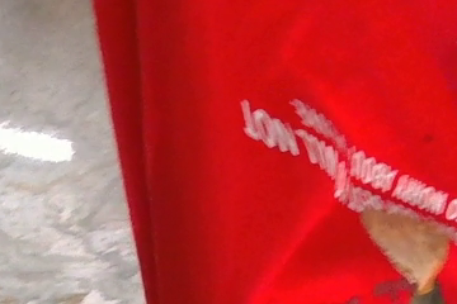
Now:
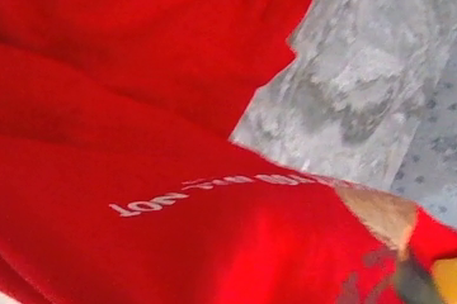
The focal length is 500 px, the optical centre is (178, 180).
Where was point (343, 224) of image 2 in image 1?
moved
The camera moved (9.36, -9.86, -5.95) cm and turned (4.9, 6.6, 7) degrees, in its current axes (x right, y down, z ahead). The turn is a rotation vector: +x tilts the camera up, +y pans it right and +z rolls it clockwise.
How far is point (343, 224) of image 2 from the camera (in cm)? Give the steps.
Match in image 1: it moved, so can't triangulate
Depth by eye: about 15.9 cm
